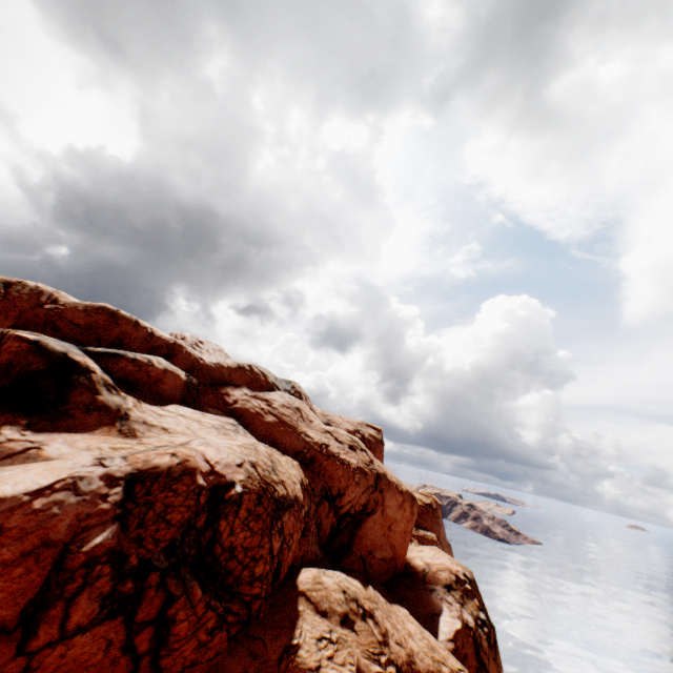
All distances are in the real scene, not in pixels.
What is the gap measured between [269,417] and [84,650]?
19177 millimetres

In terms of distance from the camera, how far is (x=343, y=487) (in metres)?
28.8

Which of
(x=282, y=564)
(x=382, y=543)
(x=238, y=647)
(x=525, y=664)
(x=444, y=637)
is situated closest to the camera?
(x=238, y=647)

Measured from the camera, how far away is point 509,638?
5553 cm

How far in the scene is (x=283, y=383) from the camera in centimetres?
3781

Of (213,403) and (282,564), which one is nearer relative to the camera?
(282,564)

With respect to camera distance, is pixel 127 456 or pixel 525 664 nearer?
pixel 127 456

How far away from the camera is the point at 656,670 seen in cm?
5528

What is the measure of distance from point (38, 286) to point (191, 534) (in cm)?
2516

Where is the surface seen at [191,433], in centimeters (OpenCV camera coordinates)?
(-915, 616, 2130)

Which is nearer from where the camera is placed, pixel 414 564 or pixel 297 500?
pixel 297 500

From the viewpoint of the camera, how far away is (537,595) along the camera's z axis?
7794 cm

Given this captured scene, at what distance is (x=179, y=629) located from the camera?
43.5ft

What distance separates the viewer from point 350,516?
29.4 m

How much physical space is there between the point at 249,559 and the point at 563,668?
63702 millimetres

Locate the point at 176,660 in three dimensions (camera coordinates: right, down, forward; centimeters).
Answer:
(-634, 1283, 1331)

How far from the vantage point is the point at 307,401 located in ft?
126

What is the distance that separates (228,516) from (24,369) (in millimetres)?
14775

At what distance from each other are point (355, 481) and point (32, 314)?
94.8 ft

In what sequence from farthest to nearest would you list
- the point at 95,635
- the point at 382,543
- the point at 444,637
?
1. the point at 382,543
2. the point at 444,637
3. the point at 95,635

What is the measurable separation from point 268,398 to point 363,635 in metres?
19.3

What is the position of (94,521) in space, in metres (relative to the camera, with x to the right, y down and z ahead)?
(-9.52, 7.25, 13.21)

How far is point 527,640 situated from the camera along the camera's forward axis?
56.1 m
